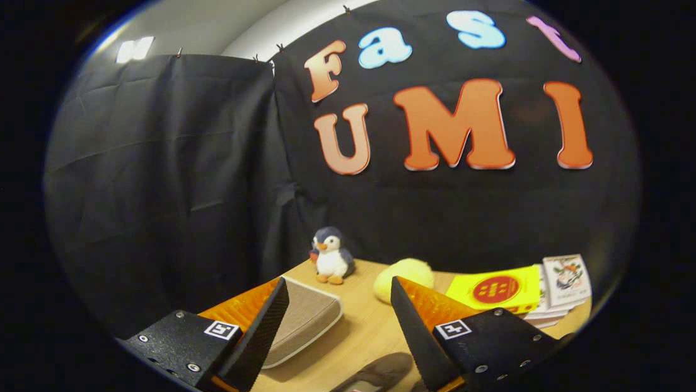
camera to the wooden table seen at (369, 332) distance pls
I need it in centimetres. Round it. Approximately 41 centimetres.
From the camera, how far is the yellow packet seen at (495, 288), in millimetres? I'd estimate 366 millimetres.
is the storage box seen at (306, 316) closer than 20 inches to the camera Yes.
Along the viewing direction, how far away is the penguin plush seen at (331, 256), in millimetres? Depth: 693 millimetres.
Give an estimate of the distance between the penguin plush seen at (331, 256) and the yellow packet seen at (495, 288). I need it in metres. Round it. About 0.54 metres.
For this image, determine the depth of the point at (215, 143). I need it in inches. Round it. Roughly 35 inches from the viewpoint.
